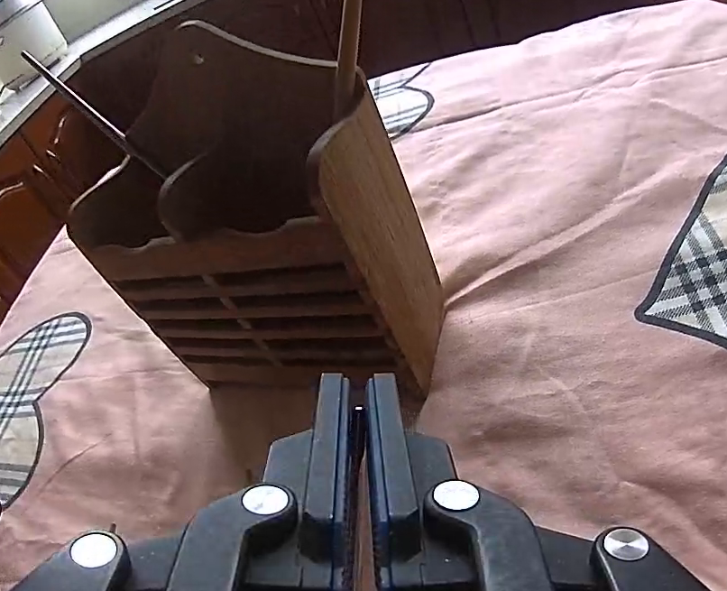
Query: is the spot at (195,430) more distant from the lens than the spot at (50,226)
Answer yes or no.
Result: no
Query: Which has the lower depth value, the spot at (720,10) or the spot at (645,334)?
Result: spot at (645,334)
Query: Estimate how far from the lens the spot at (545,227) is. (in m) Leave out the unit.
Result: 0.288
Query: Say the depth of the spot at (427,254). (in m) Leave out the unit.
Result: 0.261
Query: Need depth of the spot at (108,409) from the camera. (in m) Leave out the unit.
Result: 0.320
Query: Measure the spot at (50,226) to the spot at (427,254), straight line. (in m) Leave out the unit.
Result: 1.225
